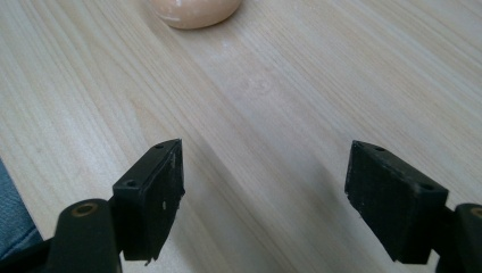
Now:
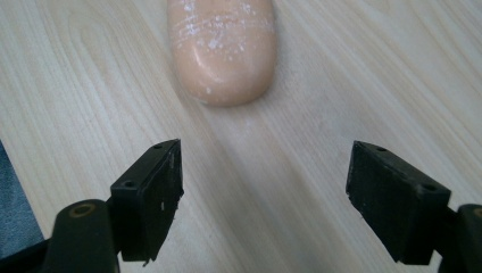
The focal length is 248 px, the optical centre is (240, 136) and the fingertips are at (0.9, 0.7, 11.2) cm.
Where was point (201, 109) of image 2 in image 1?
[174, 37]
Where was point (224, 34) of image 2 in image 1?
out of view
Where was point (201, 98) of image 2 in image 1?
[172, 14]
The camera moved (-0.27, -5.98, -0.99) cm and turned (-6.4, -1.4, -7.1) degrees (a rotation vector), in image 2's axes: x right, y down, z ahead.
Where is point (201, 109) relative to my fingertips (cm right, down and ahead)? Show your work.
Same point in image 1: (174, 37)
Lens distortion: small
With the camera's turn undone = (174, 37) rotated by (6.4, 1.4, 7.1) degrees = (192, -4)
Parallax in y = -4 - 109 = -113 px
Pixels from centre = -4 - 136 = -140 px
Depth = (focal length * move down - pixels from centre * move ahead) / parallax = (248 * (-5.98) - (-140) * (-0.99)) / (-113) = (-1483.04 - 138.6) / (-113) = -1621.64 / (-113) = 14.4 cm
Right of the camera = (x - centre x) * depth / focal length = (201 - 240) * 14.4 / 248 = -2.3 cm
Down from the camera = (y - centre y) * depth / focal length = (109 - 136) * 14.4 / 248 = -1.6 cm
From the fingertips = (right, down, depth) - fingertips = (-2.3, -1.6, 14.4) - (0.9, 0.7, 11.2) = (-3.2, -2.3, 3.2) cm
Between the fingers? no
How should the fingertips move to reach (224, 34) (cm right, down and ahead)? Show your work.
Same point in image 1: out of view, so can't triangulate
Depth by eye ~ 12.1 cm
Right of the camera = (x - centre x) * depth / focal length = (224 - 240) * 12.1 / 248 = -0.8 cm
Down from the camera = (y - centre y) * depth / focal length = (34 - 136) * 12.1 / 248 = -5.0 cm
From the fingertips = (right, down, depth) - fingertips = (-0.8, -5.0, 12.1) - (0.9, 0.7, 11.2) = (-1.7, -5.7, 0.9) cm
Between the fingers? no
